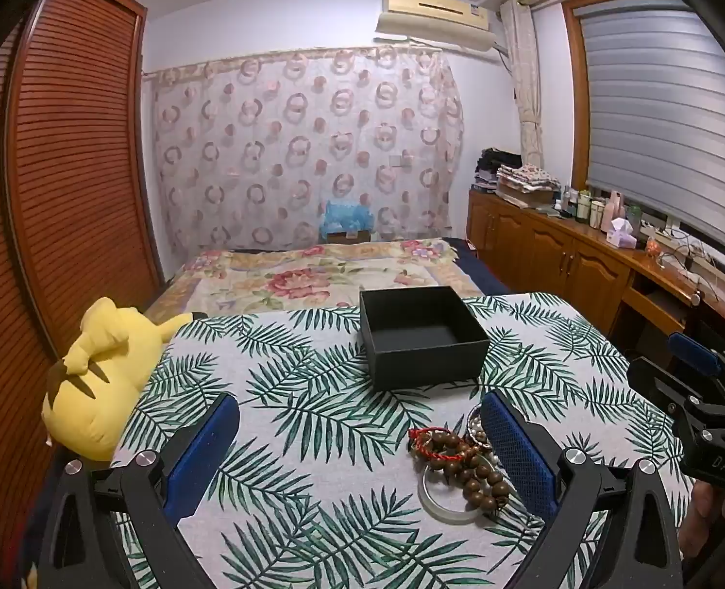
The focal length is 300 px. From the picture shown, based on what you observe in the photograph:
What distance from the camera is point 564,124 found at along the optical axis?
145.7 centimetres

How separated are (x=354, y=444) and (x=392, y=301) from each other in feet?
0.66

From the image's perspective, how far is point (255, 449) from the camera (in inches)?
9.54

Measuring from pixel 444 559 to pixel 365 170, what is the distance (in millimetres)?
2204

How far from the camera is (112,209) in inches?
32.03

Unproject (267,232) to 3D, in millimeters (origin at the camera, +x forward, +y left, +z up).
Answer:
(2122, 707, 469)

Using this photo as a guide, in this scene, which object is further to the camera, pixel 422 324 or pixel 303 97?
pixel 303 97

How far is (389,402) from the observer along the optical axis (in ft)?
0.99

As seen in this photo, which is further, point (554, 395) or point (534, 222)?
point (534, 222)

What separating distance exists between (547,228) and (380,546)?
5.575ft

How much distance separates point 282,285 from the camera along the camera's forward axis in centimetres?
119.9

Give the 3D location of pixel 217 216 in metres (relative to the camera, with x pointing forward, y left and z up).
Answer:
(1.994, 1.078, 0.595)

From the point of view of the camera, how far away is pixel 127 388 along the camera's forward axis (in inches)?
18.41

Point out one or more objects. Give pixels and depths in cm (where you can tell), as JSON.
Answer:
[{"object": "yellow plush toy", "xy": [103, 368]}, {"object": "floral cover", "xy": [312, 275], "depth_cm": 127.9}, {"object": "wooden beads", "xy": [463, 465], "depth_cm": 21.4}, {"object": "wooden wardrobe", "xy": [45, 197]}, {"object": "black box", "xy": [424, 338], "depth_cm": 39.4}, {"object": "wooden cabinet", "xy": [579, 256], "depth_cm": 118.9}]

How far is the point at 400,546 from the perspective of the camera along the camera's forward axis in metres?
0.16

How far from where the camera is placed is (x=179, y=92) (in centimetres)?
150.3

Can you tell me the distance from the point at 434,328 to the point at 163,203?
90.90 inches

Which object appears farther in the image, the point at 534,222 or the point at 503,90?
the point at 503,90
